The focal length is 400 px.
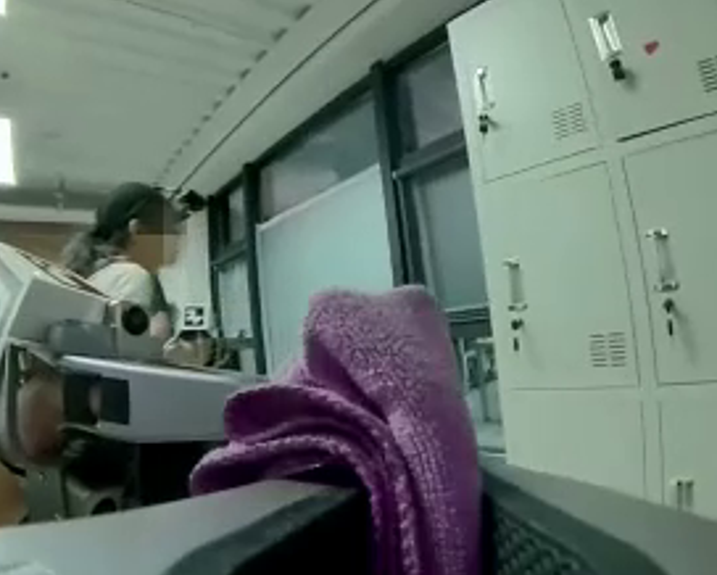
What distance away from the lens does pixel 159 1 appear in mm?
1792

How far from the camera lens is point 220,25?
6.759ft

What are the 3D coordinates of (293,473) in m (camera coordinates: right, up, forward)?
(-0.017, -0.046, 0.097)

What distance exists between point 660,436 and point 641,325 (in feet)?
0.697

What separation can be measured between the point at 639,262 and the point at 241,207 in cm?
344.9

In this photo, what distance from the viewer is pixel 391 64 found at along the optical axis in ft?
6.863

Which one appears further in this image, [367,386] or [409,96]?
[409,96]

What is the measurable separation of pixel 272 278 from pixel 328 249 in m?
0.743

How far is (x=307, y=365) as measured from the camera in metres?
0.103

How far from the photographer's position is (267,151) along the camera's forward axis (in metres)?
3.166

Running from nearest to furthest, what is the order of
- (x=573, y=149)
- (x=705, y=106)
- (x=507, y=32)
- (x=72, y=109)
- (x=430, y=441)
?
(x=430, y=441) < (x=705, y=106) < (x=573, y=149) < (x=507, y=32) < (x=72, y=109)

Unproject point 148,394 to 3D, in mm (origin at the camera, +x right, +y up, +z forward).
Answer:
(-86, -44, 157)

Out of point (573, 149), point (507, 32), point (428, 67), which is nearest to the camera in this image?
point (573, 149)

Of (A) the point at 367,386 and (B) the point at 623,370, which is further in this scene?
(B) the point at 623,370

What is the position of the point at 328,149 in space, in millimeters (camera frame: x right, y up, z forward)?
(-221, 935, 2634)

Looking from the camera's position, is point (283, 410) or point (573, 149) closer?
point (283, 410)

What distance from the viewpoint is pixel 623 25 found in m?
0.574

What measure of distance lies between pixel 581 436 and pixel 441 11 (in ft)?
6.380

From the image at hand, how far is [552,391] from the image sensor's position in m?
0.736

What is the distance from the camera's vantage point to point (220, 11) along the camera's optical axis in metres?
1.951

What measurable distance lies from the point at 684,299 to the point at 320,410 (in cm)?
72.0

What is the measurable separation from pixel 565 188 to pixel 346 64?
6.062 feet

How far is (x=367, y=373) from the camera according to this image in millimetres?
93
